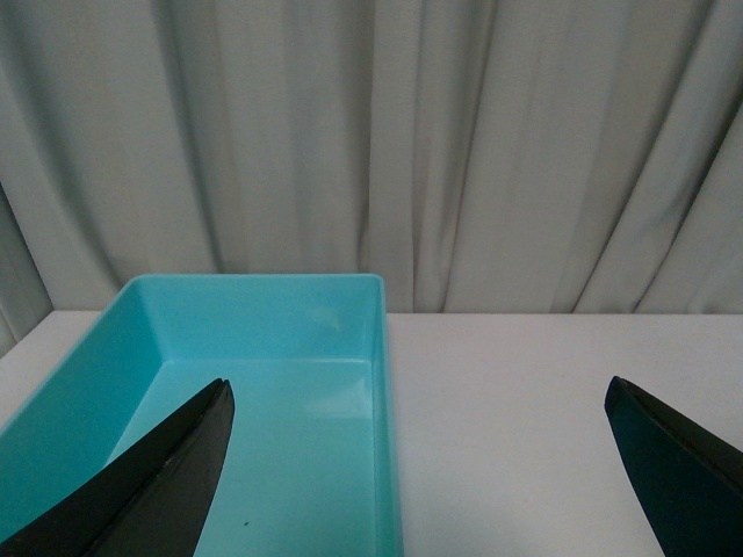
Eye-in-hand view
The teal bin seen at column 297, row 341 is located 38.5 centimetres from the end effector's fingertips.
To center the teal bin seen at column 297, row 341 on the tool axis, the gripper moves 8.4 centimetres to the left and 21.9 centimetres down.
